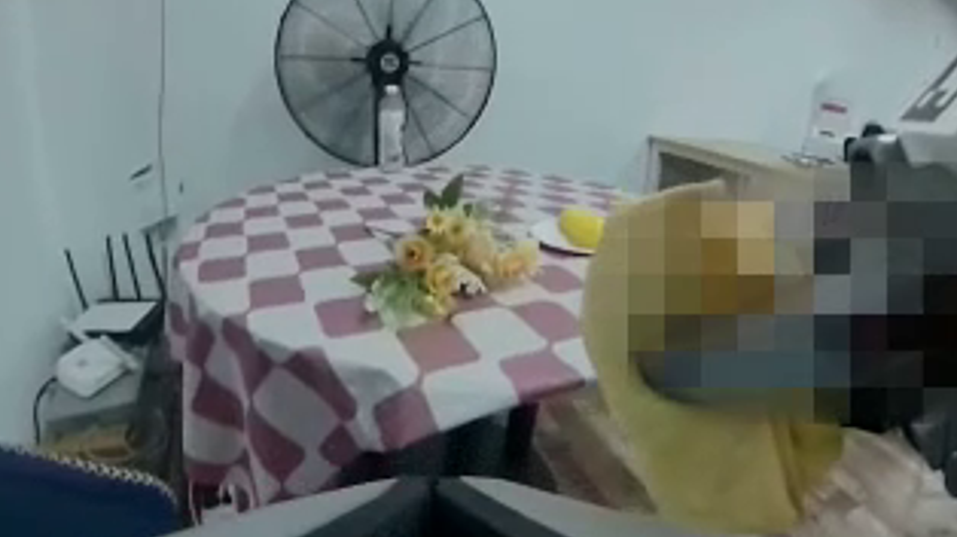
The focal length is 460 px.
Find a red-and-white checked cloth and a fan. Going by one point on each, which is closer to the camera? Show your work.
Red-and-white checked cloth: pixel (294, 382), depth: about 46.9 cm
Fan: pixel (382, 19), depth: about 156.8 cm
Compare the depths: 46.9 < 156.8
Closer to the camera: red-and-white checked cloth
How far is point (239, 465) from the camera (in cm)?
60.9
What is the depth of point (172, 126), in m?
1.78
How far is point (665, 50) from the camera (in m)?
2.35
